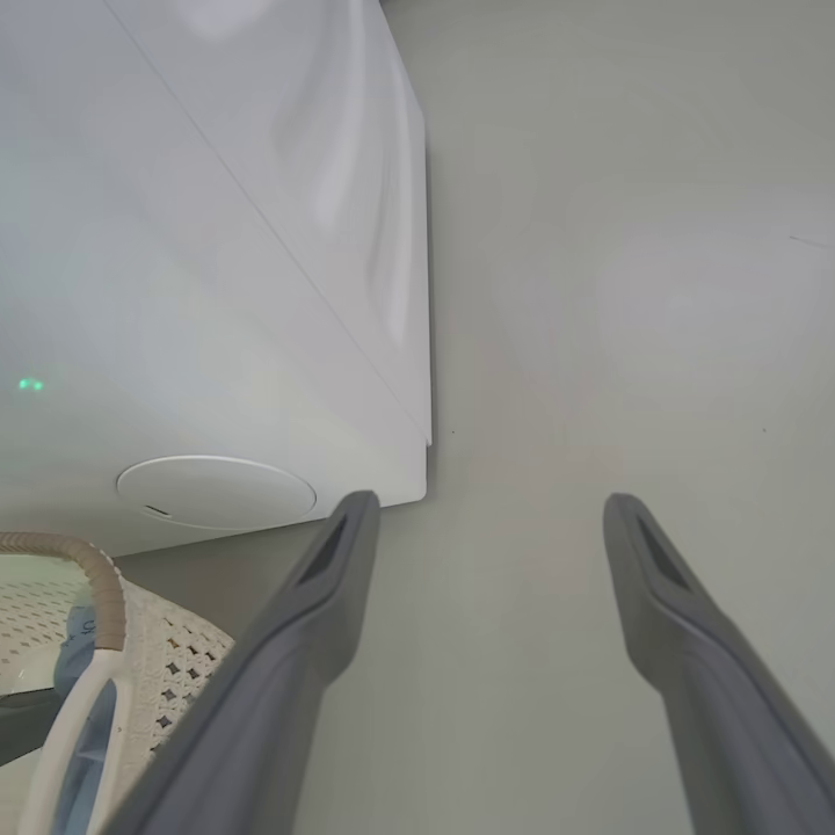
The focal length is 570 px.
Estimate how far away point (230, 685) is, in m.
0.068
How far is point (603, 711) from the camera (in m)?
0.300
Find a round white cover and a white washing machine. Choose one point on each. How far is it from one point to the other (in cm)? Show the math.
Round white cover: at (216, 493), depth ≈ 32.7 cm
White washing machine: at (81, 290), depth ≈ 19.3 cm
Difference in the image plane ≈ 7.9 cm
Depth difference = 32.7 - 19.3 = 13.4 cm
Distance = sqrt(difference in the image plane^2 + depth difference^2) = sqrt(7.9^2 + 13.4^2) = 15.6 cm
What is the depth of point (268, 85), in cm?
25.7
